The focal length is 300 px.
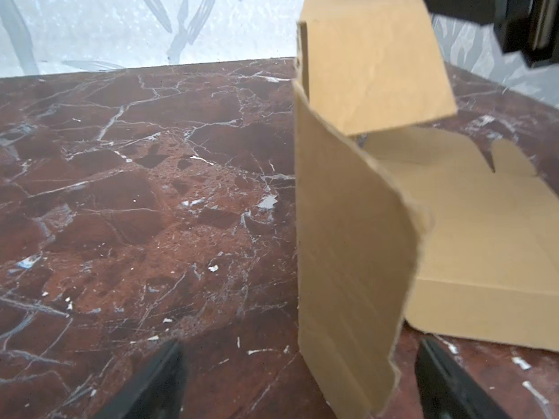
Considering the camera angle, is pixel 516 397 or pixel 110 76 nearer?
pixel 516 397

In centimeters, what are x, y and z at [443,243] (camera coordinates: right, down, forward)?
(13.7, 2.6, 24.3)

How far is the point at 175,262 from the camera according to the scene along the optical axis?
0.224 m

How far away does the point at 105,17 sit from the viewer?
1.530ft

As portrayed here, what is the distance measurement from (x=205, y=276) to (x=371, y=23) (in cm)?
17.6

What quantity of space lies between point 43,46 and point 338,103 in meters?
0.554

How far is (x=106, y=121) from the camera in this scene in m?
0.360

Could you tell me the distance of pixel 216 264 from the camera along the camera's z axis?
22.3 centimetres

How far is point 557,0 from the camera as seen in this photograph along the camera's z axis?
0.368ft

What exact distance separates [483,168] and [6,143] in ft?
1.678

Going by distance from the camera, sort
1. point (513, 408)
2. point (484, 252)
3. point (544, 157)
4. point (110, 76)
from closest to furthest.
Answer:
point (513, 408), point (484, 252), point (544, 157), point (110, 76)

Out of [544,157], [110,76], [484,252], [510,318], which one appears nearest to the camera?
[510,318]

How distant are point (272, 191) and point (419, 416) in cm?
18.9

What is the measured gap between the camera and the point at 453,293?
0.209 metres

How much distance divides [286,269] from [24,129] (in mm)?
326

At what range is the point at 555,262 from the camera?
23.2cm

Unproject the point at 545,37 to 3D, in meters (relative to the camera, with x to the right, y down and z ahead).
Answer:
(0.124, -0.075, 0.124)

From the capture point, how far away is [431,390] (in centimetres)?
8.5

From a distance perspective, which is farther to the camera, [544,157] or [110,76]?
[110,76]

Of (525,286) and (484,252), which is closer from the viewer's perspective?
(525,286)

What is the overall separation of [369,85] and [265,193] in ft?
0.621

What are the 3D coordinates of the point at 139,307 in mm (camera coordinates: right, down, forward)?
(-86, 56, 199)

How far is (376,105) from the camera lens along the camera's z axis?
0.095 m
